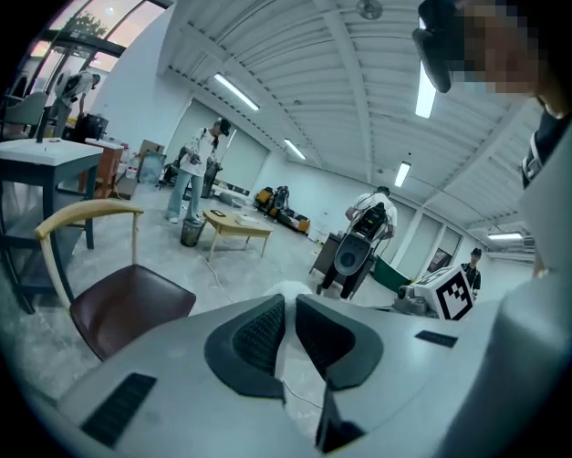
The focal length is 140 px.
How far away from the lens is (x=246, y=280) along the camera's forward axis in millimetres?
1341

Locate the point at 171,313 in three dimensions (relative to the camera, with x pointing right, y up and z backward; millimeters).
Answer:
(-383, -282, -339)

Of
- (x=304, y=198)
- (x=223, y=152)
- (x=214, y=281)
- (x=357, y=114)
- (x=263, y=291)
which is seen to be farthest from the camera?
(x=304, y=198)

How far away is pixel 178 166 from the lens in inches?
59.47

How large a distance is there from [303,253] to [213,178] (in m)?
3.250

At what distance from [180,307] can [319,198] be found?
5.110 meters

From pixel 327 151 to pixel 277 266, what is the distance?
12.526 feet

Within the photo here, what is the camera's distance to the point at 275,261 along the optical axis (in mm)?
2097

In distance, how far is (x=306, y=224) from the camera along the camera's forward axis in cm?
515.2

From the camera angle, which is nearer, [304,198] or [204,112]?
[204,112]

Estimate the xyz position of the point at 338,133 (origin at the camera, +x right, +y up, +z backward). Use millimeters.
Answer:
(1212, 2233, -2738)

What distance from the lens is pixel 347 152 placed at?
132.60 inches

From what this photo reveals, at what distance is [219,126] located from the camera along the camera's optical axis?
1480 mm

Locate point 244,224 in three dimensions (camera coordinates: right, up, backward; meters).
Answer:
(-0.459, 0.046, -1.510)

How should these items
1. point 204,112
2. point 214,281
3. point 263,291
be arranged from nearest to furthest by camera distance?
point 214,281 < point 263,291 < point 204,112

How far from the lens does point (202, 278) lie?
1.053 metres

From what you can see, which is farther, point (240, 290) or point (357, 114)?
point (357, 114)

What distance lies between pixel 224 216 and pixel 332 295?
1.743 m

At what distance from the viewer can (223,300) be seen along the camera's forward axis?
0.967m

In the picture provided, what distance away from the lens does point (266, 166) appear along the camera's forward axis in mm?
5517

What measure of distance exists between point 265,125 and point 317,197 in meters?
3.107

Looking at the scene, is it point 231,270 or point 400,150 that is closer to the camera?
point 231,270

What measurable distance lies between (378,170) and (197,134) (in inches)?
145.30
